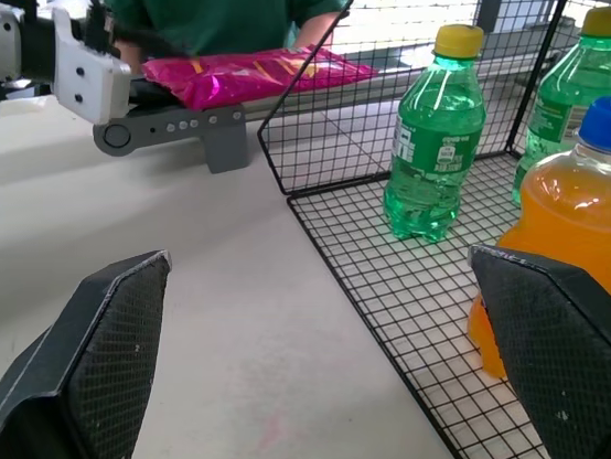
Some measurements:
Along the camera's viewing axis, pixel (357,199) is 402mm out.
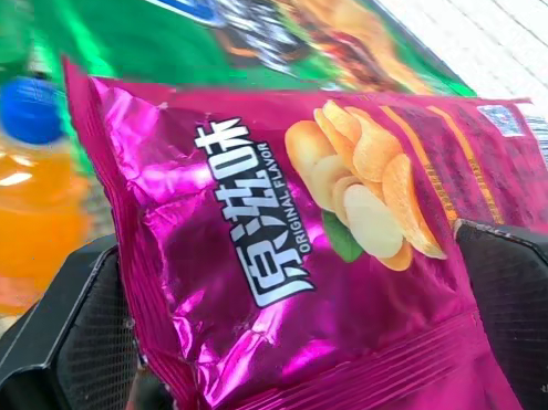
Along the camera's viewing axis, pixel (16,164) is 182mm out.
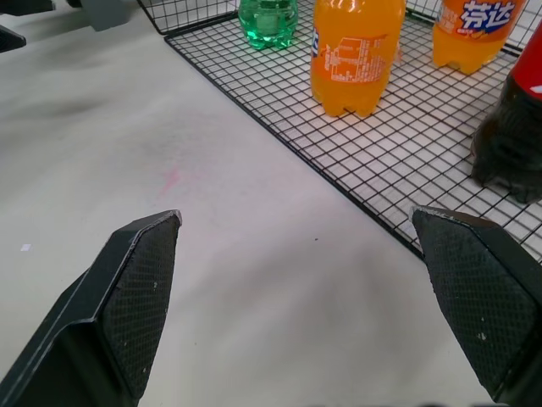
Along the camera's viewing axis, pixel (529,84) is 168mm out.
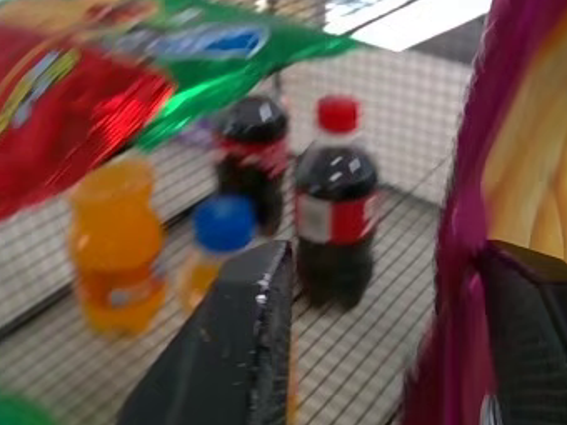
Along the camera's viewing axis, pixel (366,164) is 433mm out.
